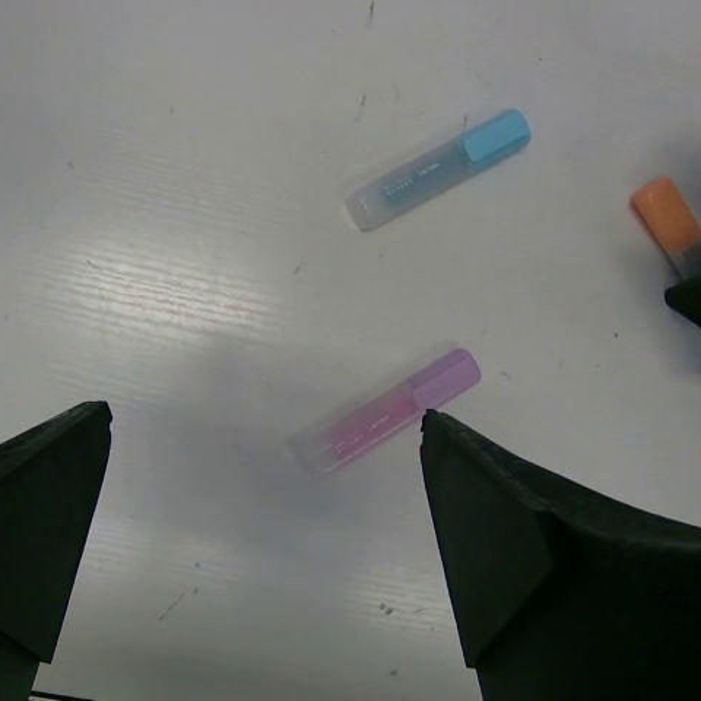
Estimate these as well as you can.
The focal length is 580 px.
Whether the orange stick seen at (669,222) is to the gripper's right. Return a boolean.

true

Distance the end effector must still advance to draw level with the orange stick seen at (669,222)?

About 201 mm.

